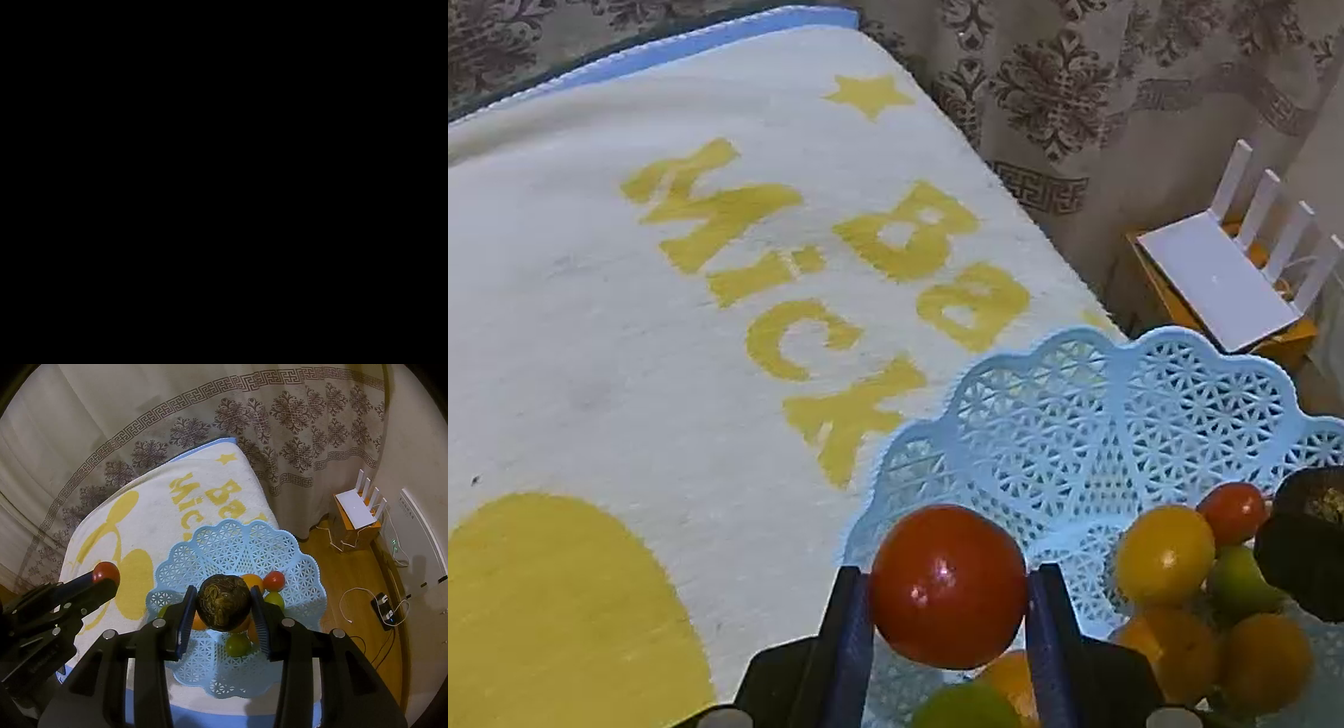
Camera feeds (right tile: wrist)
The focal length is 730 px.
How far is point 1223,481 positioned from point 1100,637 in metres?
0.082

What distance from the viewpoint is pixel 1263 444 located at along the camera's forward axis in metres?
0.264

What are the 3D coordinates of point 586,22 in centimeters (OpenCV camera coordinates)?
(-24.1, -26.2, 48.3)

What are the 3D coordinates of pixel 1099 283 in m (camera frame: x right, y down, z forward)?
(0.316, -0.127, 1.105)

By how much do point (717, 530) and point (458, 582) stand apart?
0.123 metres

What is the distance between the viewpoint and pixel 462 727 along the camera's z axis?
229mm

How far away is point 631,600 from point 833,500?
0.091 metres

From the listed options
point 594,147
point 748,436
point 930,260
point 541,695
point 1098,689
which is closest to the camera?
point 1098,689

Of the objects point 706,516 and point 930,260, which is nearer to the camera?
point 706,516

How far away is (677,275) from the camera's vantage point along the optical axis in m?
0.343

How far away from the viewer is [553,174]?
0.387 m

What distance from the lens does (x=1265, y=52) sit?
2.662 feet

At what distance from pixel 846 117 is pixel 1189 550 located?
0.299 metres

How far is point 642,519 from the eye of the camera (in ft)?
0.919

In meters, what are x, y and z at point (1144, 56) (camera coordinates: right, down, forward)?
(0.277, -0.354, 0.746)

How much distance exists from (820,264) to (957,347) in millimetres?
79

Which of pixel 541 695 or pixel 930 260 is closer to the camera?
pixel 541 695

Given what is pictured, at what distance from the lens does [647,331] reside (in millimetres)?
328

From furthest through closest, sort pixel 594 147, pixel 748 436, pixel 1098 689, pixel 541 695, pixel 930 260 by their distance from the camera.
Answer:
pixel 594 147
pixel 930 260
pixel 748 436
pixel 541 695
pixel 1098 689

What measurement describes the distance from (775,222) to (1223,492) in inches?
9.54

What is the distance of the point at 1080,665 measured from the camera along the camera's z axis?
0.088 meters

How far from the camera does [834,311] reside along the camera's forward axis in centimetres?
33.5

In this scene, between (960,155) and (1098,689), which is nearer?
(1098,689)
